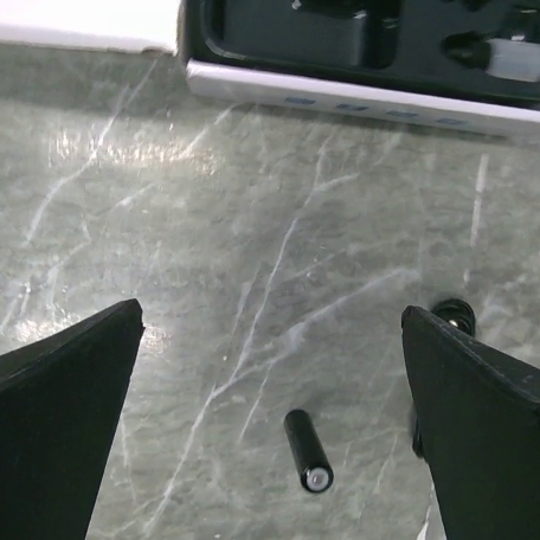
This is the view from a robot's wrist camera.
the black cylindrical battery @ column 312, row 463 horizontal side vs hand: right
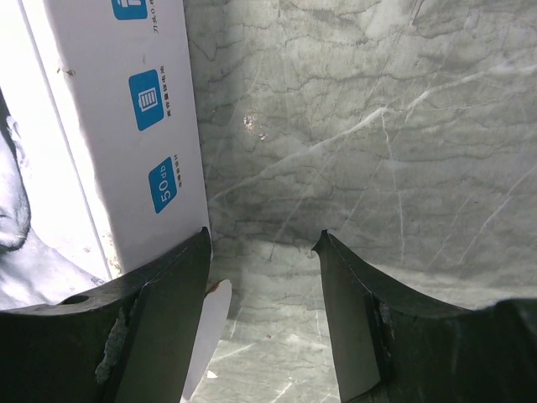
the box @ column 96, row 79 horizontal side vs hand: left
